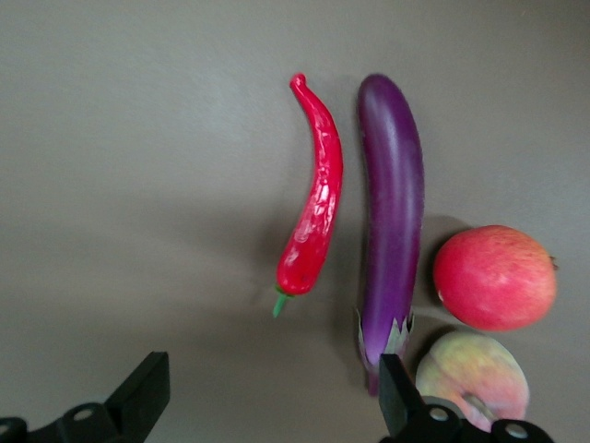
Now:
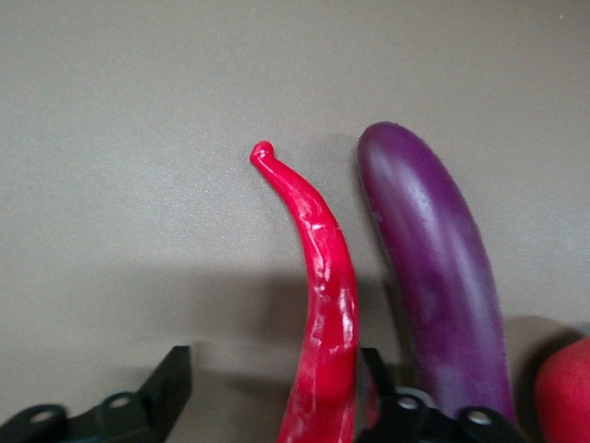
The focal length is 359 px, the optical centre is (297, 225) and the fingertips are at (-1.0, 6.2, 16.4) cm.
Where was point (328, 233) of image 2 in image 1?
[331, 140]
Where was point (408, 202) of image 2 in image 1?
[382, 128]
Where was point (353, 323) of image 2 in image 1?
[336, 196]
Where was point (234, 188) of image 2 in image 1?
[276, 101]
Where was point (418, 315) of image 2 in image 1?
[374, 195]
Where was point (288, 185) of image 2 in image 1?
[311, 105]
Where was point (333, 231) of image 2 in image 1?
[334, 138]
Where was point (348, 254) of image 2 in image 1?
[341, 154]
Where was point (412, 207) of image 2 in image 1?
[384, 131]
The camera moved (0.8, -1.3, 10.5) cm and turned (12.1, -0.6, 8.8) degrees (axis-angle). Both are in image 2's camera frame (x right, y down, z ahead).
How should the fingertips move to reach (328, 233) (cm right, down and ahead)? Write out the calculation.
In image 1: (331, 140)
Lens distortion: small
Corrected for the turn = (331, 140) rotated by (-12.1, 0.6, -8.8) degrees = (326, 213)
Shift in y = 213 − 233 = -20 px
Pixels from centre = 213 − 225 = -12 px
Depth = (focal length × move down − pixels from centre × move ahead) / shift = (359 × (-1.3) − (-12) × 10.5) / (-20) = (-466.7 − (-126)) / (-20) = -340.7 / (-20) = 17.0 cm
Right of the camera = (x − centre x) × depth / focal length = (328 − 297) × 17.0 / 359 = 1.5 cm
Down from the camera = (y − centre y) × depth / focal length = (233 − 225) × 17.0 / 359 = 0.4 cm
Offset = (right, down, depth) − fingertips = (1.5, 0.4, 17.0) − (-1.0, 6.2, 16.4) = (2.5, -5.8, 0.6) cm
Would closing now pinch that exact spot? no
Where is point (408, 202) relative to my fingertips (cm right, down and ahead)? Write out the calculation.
In image 1: (382, 128)
Lens distortion: small
Corrected for the turn = (382, 128) rotated by (-12.1, 0.6, -8.8) degrees = (373, 194)
Shift in x = 373 − 408 = -35 px
Pixels from centre = 373 − 297 = 76 px
Depth = (focal length × move right − pixels from centre × move ahead) / shift = (359 × 0.8 − 76 × 10.5) / (-35) = (287.2 − 798) / (-35) = -510.8 / (-35) = 14.6 cm
Right of the camera = (x − centre x) × depth / focal length = (408 − 297) × 14.6 / 359 = 4.5 cm
Down from the camera = (y − centre y) × depth / focal length = (202 − 225) × 14.6 / 359 = -0.9 cm
Offset = (right, down, depth) − fingertips = (4.5, -0.9, 14.6) − (-1.0, 6.2, 16.4) = (5.5, -7.1, -1.8) cm
Would closing now pinch that exact spot? no
